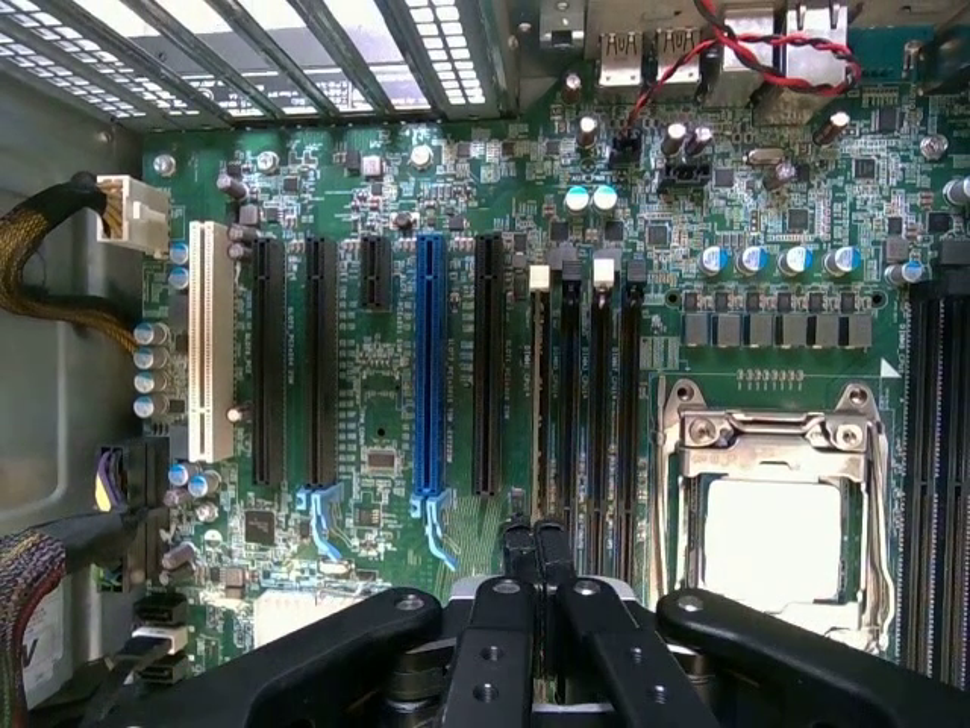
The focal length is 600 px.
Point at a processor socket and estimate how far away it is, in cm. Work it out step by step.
Position in the image: (772, 531)
Opposite edges: (653, 512), (886, 518)
Size in pixels = sqrt((886 - 653)^2 + (518 - 512)^2) = 233 px
Actual size: about 7.5 cm
Depth = focal length * actual size / size in pixels = 600 * 7.5 / 233 = 19.3 cm
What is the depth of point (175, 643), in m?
0.223
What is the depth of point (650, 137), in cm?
20.5
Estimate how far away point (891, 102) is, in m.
0.196
